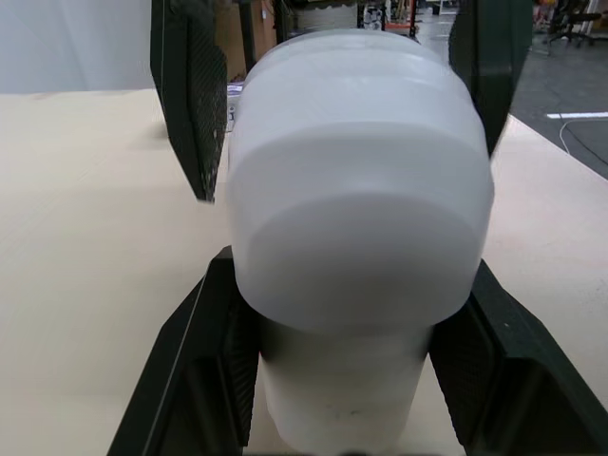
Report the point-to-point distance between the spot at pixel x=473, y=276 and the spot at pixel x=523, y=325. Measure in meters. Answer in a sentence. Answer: The straight-line distance between the spot at pixel x=473, y=276 and the spot at pixel x=523, y=325 is 0.011m.
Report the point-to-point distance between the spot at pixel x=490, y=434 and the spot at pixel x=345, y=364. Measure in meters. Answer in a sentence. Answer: The straight-line distance between the spot at pixel x=490, y=434 and the spot at pixel x=345, y=364 is 0.028m.
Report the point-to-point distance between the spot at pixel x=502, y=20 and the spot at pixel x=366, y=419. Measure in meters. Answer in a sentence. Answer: The straight-line distance between the spot at pixel x=502, y=20 and the spot at pixel x=366, y=419 is 0.092m.
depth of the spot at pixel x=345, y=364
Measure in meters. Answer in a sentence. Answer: Relative to the camera, the spot at pixel x=345, y=364 sits at a depth of 0.069m.
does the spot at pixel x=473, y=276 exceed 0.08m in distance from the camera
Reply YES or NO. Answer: NO
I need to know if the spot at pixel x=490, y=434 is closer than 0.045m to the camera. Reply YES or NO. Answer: NO
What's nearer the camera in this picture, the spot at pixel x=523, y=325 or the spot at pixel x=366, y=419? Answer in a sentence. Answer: From the camera's viewpoint, the closer of the spot at pixel x=523, y=325 and the spot at pixel x=366, y=419 is the spot at pixel x=523, y=325.
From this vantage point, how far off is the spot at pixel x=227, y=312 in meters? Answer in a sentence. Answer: The spot at pixel x=227, y=312 is at a depth of 0.063m.
